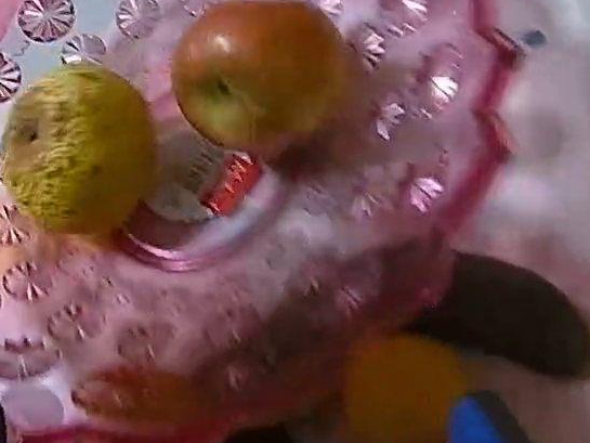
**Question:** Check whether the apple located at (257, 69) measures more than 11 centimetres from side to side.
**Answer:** No.

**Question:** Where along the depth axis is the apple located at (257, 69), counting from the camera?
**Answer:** 24.5 centimetres.

